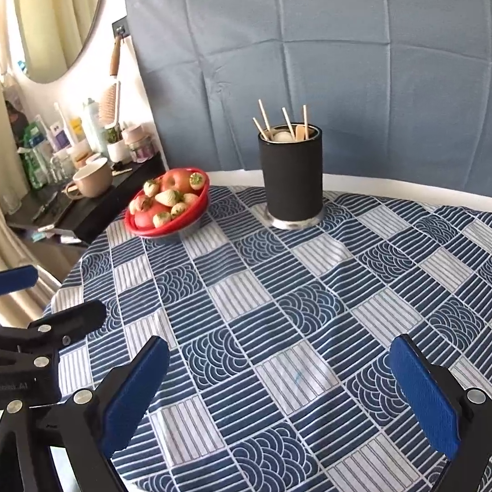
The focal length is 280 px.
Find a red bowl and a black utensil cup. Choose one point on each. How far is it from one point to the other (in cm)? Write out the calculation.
Red bowl: pixel (197, 209), depth ≈ 45.9 cm
Black utensil cup: pixel (290, 166), depth ≈ 42.4 cm
Offset in the image plane ≈ 16.8 cm
Depth offset = 45.9 − 42.4 = 3.5 cm
Total distance = √(offset in the image plane² + depth offset²) = √(16.8² + 3.5²) = 17.2 cm
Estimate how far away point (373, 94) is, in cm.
45.4
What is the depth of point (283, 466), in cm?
23.1
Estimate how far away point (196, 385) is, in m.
0.307
